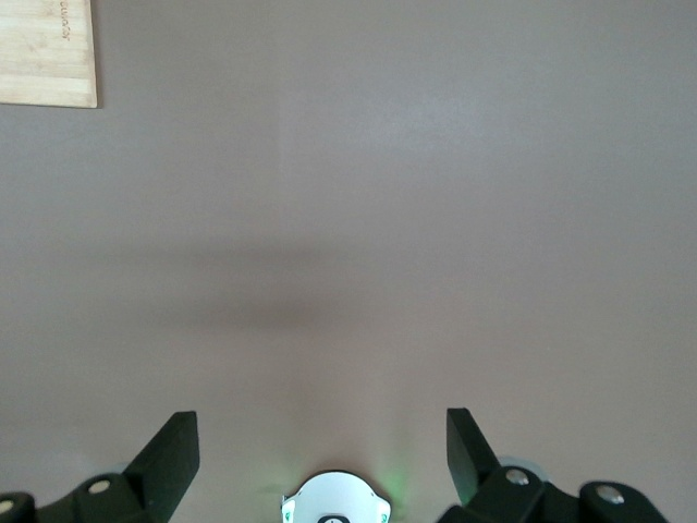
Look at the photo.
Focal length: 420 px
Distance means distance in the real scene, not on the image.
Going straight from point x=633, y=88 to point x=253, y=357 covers 691 millimetres.
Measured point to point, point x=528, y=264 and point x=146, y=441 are 694 millimetres apart.
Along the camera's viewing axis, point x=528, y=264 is 644 millimetres out.
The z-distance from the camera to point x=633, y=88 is 590 millimetres.
